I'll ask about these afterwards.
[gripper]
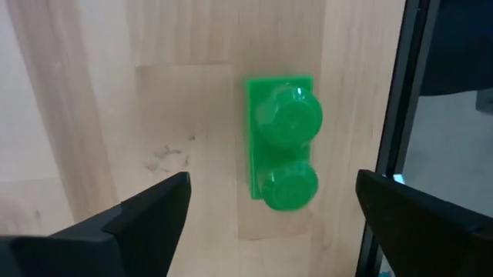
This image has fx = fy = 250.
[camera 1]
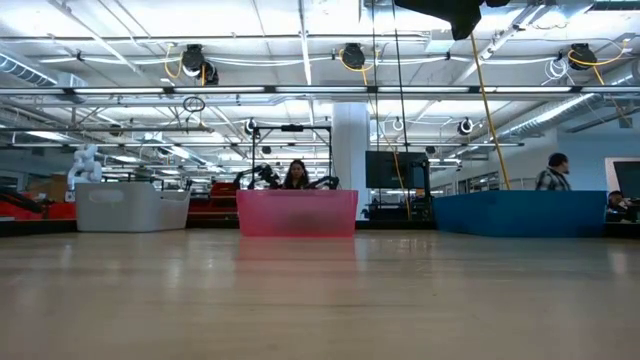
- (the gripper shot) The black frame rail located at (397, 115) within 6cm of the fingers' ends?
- no
